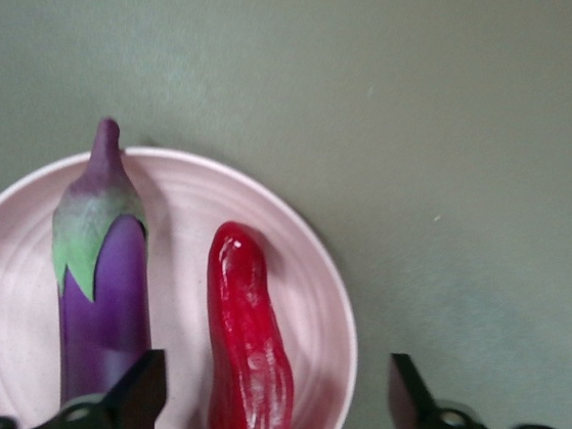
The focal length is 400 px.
In the end effector's own frame, reaching the chili @ x=247, y=351 takes a move of 1.4 cm left, 0.6 cm up and 1.2 cm forward.
